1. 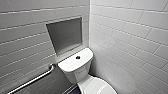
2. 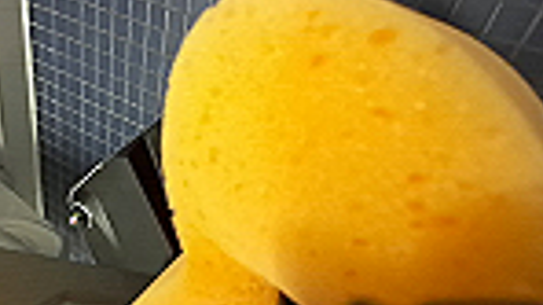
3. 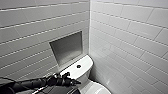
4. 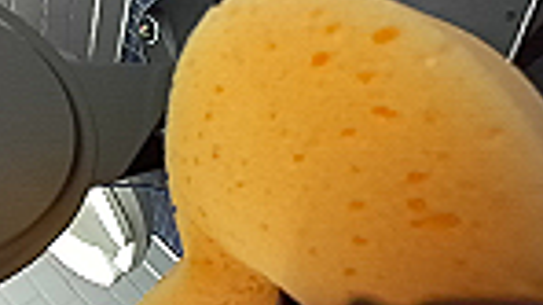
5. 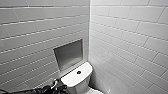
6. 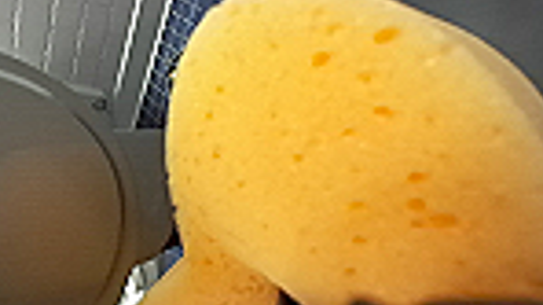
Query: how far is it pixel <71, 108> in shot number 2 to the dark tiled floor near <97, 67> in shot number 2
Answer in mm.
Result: approximately 189 millimetres
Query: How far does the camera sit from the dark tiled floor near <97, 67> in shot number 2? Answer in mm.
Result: approximately 826 millimetres
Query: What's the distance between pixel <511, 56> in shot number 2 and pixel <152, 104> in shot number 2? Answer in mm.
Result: approximately 733 millimetres
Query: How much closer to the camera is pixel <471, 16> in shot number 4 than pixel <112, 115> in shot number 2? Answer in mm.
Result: 497 millimetres
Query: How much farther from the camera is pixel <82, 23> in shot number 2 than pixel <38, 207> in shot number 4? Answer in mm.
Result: 659 millimetres
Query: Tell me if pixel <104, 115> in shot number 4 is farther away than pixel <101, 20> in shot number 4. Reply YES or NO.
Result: NO
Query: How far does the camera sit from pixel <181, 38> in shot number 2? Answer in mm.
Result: approximately 695 millimetres
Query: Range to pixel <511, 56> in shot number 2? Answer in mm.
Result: approximately 490 millimetres
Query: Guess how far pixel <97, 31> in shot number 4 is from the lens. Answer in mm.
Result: approximately 1164 millimetres
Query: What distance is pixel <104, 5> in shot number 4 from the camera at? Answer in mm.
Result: approximately 1102 millimetres
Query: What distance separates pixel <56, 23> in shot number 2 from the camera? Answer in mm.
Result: approximately 826 millimetres
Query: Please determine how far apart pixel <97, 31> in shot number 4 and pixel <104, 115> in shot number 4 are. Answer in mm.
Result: approximately 1181 millimetres
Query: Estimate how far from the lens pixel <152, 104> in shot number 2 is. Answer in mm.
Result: approximately 801 millimetres
